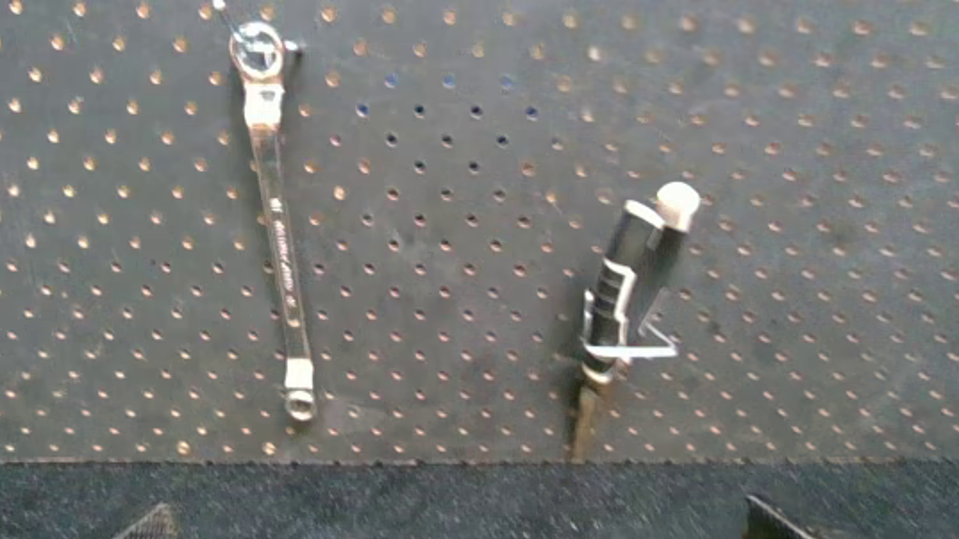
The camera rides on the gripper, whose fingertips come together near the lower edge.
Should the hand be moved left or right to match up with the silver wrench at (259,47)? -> Left.
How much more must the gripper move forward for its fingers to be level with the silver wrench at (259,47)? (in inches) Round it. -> 7 inches.
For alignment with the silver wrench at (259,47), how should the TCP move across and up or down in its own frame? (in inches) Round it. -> Left by 3 inches, up by 3 inches.
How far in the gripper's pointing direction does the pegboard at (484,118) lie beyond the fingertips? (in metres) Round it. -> 0.21 metres.
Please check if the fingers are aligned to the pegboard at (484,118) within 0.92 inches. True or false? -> False.
